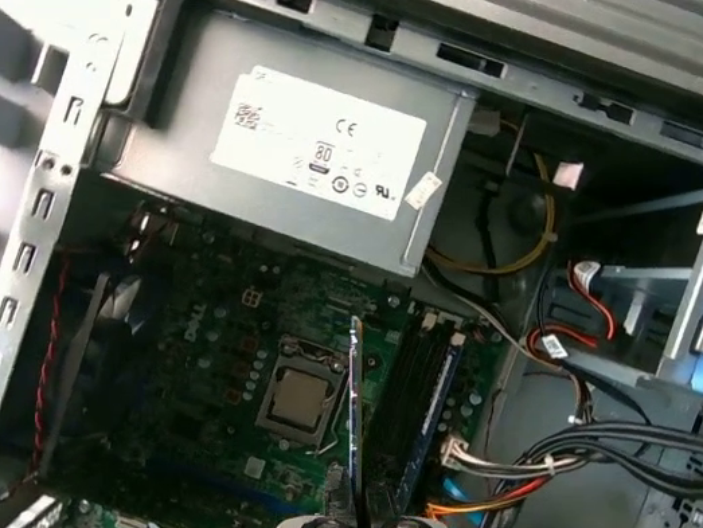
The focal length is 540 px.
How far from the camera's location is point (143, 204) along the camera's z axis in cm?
29.6

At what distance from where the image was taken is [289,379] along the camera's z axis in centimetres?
35.0

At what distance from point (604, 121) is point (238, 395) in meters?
0.261

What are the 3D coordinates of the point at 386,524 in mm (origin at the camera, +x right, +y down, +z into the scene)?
(8, 58, 117)

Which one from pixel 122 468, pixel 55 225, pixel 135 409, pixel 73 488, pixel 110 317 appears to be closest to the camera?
pixel 55 225

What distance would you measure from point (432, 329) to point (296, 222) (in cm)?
16.3

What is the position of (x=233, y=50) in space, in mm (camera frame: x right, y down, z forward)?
(-48, -86, 215)

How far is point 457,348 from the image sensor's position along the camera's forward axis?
1.120ft

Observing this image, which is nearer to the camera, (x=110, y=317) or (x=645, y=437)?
(x=110, y=317)

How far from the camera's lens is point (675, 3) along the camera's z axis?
0.192 meters

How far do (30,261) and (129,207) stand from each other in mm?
84

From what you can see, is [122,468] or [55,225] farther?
[122,468]

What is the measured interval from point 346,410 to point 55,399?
0.630ft

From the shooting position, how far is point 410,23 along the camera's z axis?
0.207 m

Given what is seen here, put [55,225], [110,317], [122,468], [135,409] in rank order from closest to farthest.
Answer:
[55,225] → [110,317] → [122,468] → [135,409]

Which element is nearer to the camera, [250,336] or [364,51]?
[364,51]

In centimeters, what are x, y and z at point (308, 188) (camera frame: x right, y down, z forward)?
(-1.8, -3.0, 21.6)

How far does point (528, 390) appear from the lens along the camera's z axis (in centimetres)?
37.6

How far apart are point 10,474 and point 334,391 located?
0.626 ft

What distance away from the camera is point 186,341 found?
0.353 metres

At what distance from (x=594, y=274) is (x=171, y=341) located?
26.5cm

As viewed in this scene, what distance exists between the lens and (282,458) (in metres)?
0.354

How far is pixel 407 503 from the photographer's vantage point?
13.53 inches
